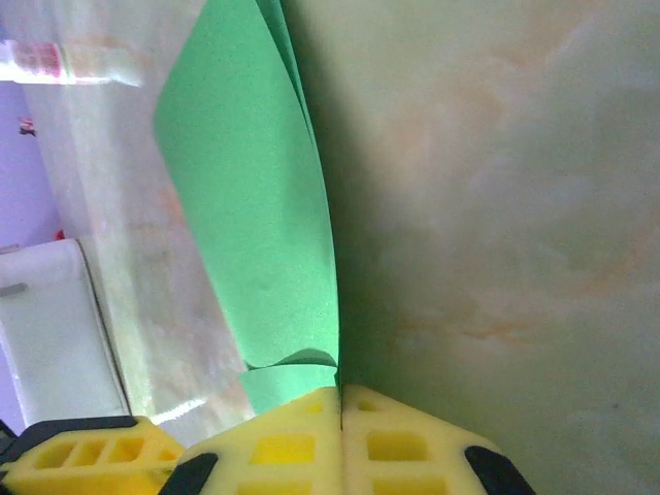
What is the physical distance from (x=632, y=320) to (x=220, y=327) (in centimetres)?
15.9

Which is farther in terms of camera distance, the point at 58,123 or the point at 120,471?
the point at 58,123

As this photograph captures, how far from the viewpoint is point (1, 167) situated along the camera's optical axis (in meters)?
0.587

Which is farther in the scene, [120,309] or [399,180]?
[120,309]

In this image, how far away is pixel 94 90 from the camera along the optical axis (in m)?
0.258

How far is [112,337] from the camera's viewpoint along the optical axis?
1.421 ft

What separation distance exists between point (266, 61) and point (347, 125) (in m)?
0.033

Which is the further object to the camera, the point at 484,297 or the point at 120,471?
the point at 120,471

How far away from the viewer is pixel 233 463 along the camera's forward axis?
0.061 m

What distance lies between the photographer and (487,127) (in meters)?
0.068

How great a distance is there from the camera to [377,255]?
0.311 ft

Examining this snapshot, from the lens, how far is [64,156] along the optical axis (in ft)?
1.324

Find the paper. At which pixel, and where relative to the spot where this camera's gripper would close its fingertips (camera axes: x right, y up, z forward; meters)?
(258, 206), offset (-0.025, 0.050, 0.035)

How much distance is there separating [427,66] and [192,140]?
10.5 centimetres

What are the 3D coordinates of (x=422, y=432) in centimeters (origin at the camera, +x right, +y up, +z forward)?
(1.6, -3.2, 7.0)

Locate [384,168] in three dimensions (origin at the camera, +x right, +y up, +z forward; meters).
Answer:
(0.011, 0.017, 0.087)

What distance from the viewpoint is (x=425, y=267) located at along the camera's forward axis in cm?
8.5

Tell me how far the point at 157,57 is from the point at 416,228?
0.145 metres
